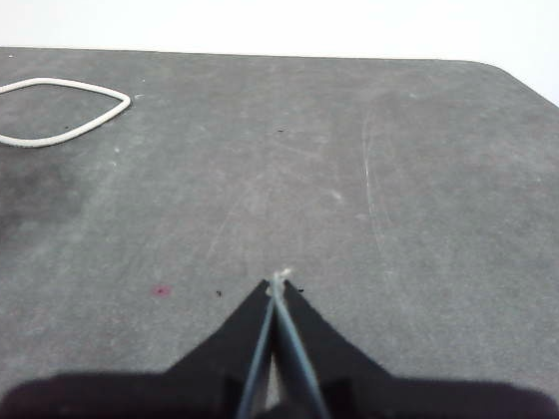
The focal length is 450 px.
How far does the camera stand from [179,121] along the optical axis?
0.507m

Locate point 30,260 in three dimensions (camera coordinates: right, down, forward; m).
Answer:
(-0.169, 0.035, 0.308)

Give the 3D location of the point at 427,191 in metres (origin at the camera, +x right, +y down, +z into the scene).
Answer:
(0.135, -0.017, 0.410)

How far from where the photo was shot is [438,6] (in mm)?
695

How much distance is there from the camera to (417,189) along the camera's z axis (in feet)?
1.353

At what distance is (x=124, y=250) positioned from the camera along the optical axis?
321 mm

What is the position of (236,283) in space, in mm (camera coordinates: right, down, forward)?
(-29, 50, 301)

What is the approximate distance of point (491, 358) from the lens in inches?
10.31

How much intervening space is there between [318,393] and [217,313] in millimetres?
212

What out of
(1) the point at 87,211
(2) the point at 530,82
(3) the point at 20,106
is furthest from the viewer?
(2) the point at 530,82

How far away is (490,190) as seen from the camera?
41.7 centimetres

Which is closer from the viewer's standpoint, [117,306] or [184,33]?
[117,306]

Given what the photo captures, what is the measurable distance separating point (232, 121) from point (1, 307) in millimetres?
311

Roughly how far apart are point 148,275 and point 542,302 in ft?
0.862

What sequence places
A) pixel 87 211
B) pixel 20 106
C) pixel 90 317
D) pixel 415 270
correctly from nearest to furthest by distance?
1. pixel 90 317
2. pixel 415 270
3. pixel 87 211
4. pixel 20 106

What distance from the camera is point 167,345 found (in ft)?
0.845

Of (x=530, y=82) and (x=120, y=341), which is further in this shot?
(x=530, y=82)

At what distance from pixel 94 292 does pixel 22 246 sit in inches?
2.97

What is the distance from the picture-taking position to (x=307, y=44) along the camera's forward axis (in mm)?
721

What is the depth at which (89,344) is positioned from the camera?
255mm

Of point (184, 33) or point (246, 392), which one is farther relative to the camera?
point (184, 33)

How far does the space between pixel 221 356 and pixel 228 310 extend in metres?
0.200

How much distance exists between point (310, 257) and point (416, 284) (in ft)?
0.245
